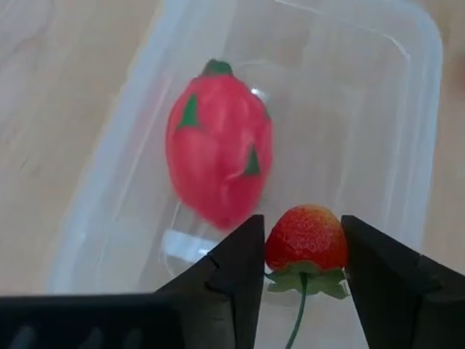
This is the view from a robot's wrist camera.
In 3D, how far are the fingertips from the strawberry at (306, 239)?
18 millimeters
